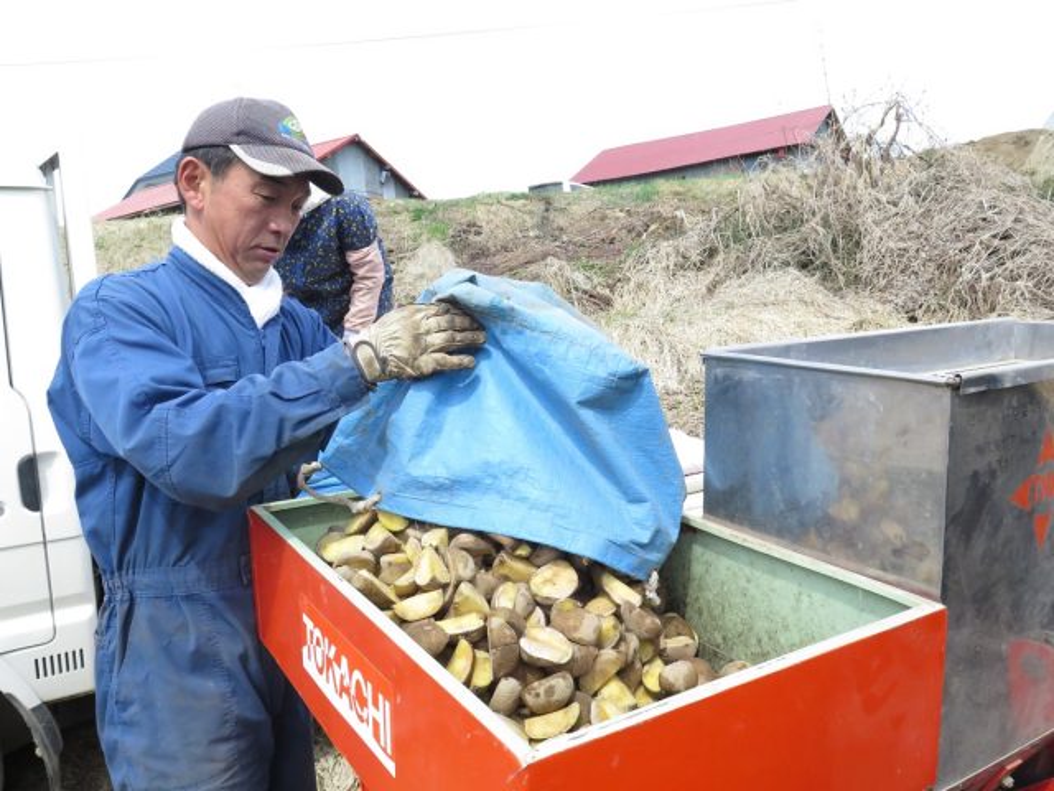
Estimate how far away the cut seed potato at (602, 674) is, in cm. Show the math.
Edges: (617, 649), (586, 693)
Physical span ≈ 8.0 cm
Span in the image = √((617 - 586)² + (693 - 649)²) = 54 px
Focal length ≈ 810 px
Distance = focal length · physical span / span in the image = 810 · 8.0 / 54 = 120.0 cm
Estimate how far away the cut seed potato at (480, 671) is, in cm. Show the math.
Edges: (485, 651), (477, 692)
Physical span ≈ 6.0 cm
Span in the image = √((485 - 477)² + (692 - 651)²) = 42 px
Distance = focal length · physical span / span in the image = 810 · 6.0 / 42 = 115.7 cm
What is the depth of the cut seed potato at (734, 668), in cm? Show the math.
Edges: (717, 675), (748, 664)
Physical span ≈ 5.1 cm
Span in the image = √((748 - 717)² + (675 - 664)²) = 33 px
Distance = focal length · physical span / span in the image = 810 · 5.1 / 33 = 125.2 cm
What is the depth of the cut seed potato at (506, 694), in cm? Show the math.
Edges: (515, 677), (498, 713)
Physical span ≈ 5.4 cm
Span in the image = √((515 - 498)² + (713 - 677)²) = 40 px
Distance = focal length · physical span / span in the image = 810 · 5.4 / 40 = 109.3 cm
